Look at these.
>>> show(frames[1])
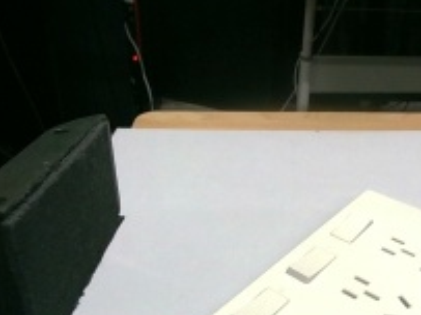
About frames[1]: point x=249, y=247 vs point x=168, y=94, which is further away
point x=168, y=94
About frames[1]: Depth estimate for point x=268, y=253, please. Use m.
about 0.29 m
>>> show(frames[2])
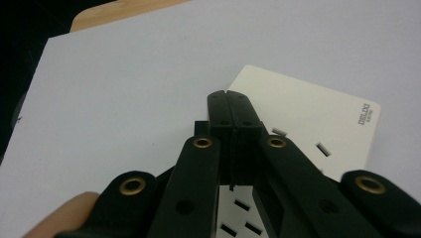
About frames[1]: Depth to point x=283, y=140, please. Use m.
about 0.44 m
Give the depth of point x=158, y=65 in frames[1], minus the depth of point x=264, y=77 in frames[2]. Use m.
2.05 m
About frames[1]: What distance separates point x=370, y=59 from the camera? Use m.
about 1.73 m
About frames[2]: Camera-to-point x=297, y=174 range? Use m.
about 0.06 m
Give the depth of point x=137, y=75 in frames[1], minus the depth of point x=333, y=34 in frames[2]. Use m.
1.76 m
